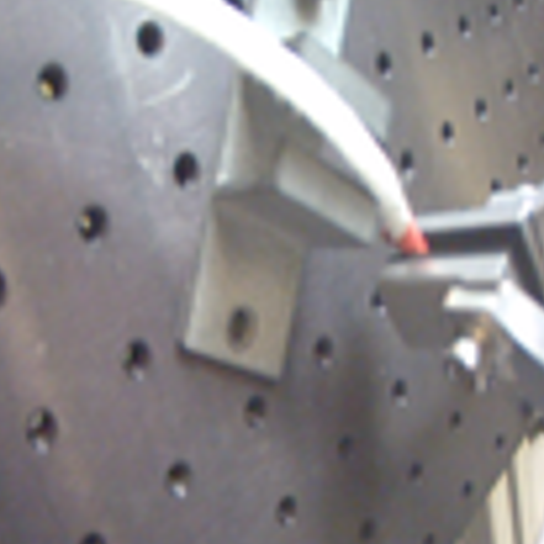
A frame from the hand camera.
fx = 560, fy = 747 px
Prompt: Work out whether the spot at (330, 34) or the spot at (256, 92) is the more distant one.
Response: spot at (330, 34)

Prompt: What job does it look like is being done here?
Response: It looks like a gripper is handling the end of a white cable near a bracket.

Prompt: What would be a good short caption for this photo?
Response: A red-tipped white cable by a bracket on a perforated metal board.

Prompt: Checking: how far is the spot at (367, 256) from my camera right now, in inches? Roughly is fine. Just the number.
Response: 7

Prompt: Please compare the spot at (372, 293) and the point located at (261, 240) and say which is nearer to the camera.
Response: point located at (261, 240)

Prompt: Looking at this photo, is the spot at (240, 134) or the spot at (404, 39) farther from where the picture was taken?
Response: spot at (404, 39)

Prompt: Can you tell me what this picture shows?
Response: A blurry close-up of a dark metal board full of holes, with a grey bracket mounted on it and a white cable with a reddish tip reaching toward a gripper-like metal part.

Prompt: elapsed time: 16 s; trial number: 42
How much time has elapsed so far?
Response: 16 seconds

